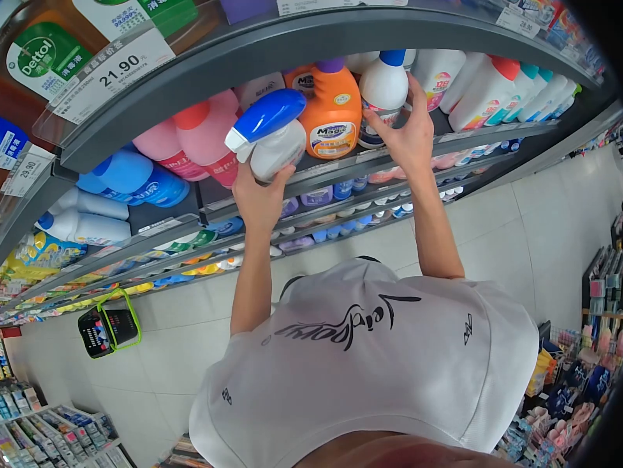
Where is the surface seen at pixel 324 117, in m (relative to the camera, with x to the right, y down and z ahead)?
(0.024, -0.174, 0.330)

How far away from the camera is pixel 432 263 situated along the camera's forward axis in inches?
15.52

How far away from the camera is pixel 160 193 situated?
14.56 inches

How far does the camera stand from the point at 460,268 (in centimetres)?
37.9

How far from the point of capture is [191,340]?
1.446m

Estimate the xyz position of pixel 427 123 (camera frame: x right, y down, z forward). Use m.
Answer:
(0.166, -0.153, 0.280)

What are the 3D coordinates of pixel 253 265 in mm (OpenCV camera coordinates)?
(-95, 51, 381)

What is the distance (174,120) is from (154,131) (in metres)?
0.039

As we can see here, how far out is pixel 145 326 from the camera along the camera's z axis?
158.2cm

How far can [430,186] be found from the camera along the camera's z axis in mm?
325

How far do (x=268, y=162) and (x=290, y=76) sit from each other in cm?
19.3

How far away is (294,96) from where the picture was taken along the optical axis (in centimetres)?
21.1

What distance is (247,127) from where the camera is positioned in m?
0.189

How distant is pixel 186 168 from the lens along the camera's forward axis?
0.377 metres

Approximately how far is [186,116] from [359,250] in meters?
1.498
